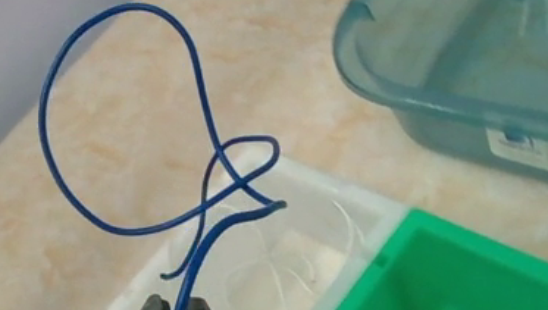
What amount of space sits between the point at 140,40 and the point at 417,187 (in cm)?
38.0

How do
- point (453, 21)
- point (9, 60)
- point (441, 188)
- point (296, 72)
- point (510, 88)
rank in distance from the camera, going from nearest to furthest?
1. point (441, 188)
2. point (510, 88)
3. point (453, 21)
4. point (296, 72)
5. point (9, 60)

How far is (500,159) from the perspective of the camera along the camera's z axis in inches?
16.18

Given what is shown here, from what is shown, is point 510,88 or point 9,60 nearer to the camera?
point 510,88

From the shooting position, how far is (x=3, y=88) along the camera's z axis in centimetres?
71.1

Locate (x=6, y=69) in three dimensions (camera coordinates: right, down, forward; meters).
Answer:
(-0.308, -0.099, 0.711)

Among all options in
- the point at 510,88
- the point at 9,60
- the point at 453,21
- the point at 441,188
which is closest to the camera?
the point at 441,188

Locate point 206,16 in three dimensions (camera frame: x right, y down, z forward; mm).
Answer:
(-73, -143, 679)

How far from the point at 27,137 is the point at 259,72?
0.870 ft

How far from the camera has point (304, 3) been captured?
63.1 cm

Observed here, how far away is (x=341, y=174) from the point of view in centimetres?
47.6

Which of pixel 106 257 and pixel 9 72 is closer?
pixel 106 257

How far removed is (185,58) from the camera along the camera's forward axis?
2.122ft

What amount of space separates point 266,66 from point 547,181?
0.267 meters

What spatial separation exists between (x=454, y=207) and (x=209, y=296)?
173 mm

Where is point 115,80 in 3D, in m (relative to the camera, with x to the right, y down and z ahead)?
(-0.169, -0.079, 0.668)

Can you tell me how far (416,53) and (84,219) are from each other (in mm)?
307

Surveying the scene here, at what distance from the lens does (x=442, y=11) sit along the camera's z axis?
52.1 cm

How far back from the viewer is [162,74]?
0.641 m

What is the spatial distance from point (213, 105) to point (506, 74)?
9.47 inches

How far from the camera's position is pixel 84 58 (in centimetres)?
72.2

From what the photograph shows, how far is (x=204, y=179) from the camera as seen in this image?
1.685 feet
